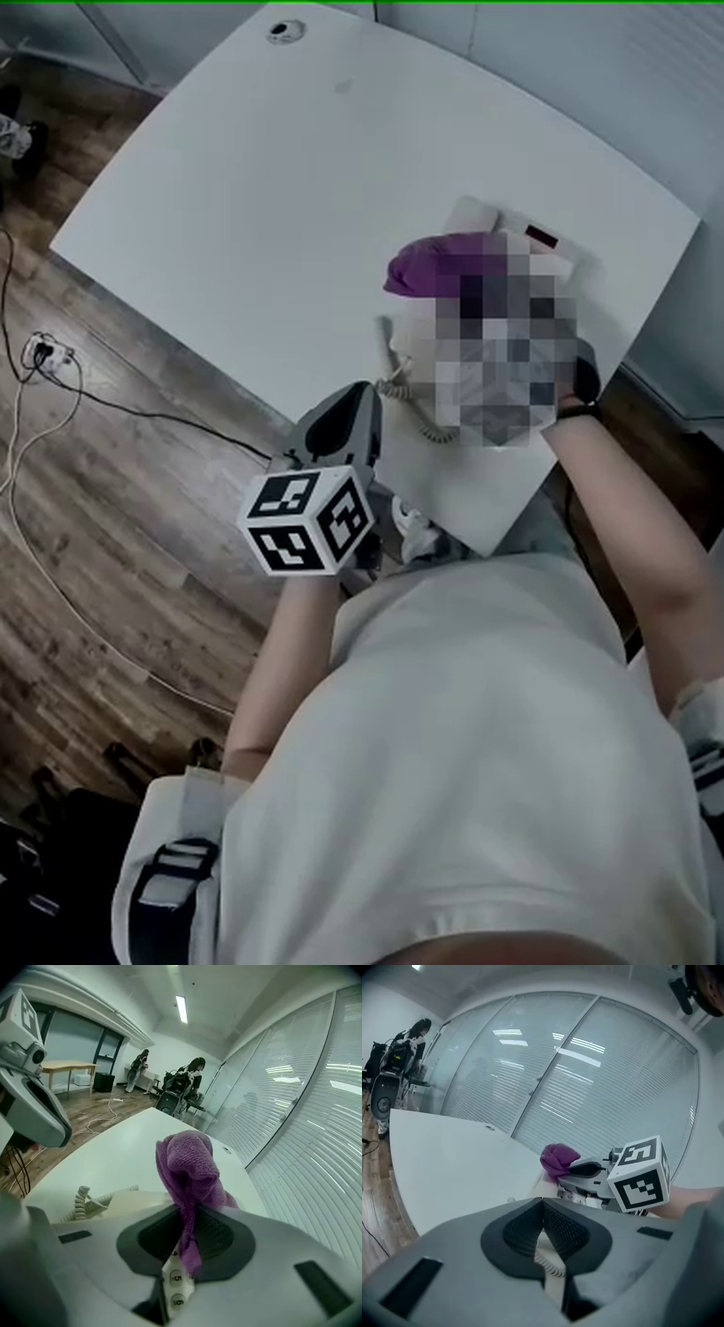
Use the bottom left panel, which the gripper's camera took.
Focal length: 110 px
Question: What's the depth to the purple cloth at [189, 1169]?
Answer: 0.089 metres.

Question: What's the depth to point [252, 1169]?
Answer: 0.490 metres.

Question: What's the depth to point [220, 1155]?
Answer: 0.506 metres.

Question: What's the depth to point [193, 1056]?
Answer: 3.228 metres.

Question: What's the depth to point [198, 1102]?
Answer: 2.012 metres.

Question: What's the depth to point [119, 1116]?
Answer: 1.883 metres.

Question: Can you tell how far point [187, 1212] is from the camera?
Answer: 0.094 metres.

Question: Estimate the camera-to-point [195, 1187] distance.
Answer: 0.093 metres.

